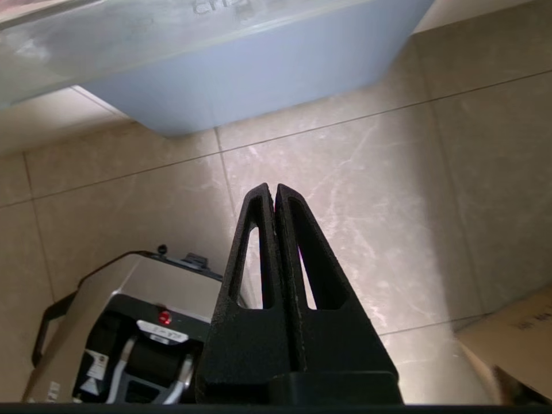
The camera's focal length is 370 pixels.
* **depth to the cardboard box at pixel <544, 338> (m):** 0.820
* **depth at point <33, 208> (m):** 1.082
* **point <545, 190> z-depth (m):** 1.003
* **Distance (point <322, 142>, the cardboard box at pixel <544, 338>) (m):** 0.662
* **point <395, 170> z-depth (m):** 1.022
